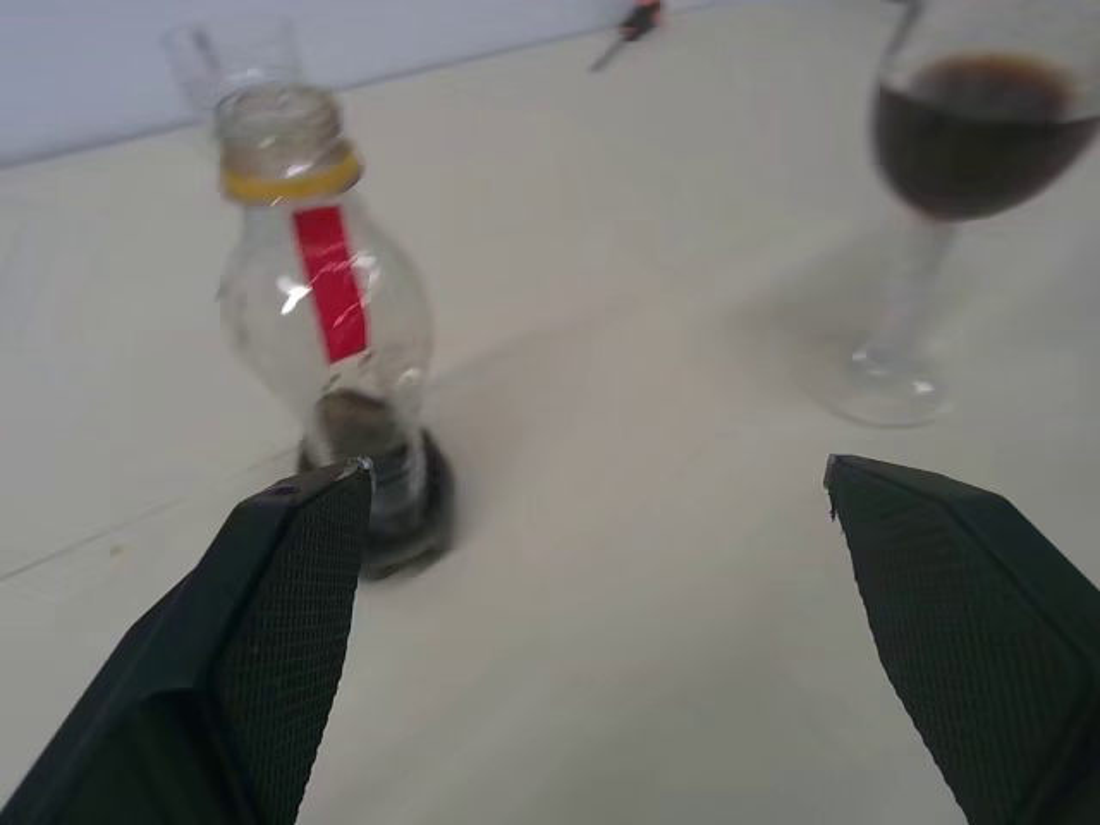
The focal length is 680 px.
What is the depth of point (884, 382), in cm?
30.5
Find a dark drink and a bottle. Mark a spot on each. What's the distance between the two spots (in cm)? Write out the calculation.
Dark drink: pixel (975, 138), depth ≈ 20.0 cm
Bottle: pixel (327, 313), depth ≈ 16.8 cm
Gap in the image plane ≈ 19.2 cm
Depth gap = 20.0 - 16.8 = 3.2 cm
Total distance = sqrt(gap in the image plane^2 + depth gap^2) = sqrt(19.2^2 + 3.2^2) = 19.5 cm
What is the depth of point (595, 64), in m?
0.609
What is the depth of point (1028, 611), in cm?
6.2
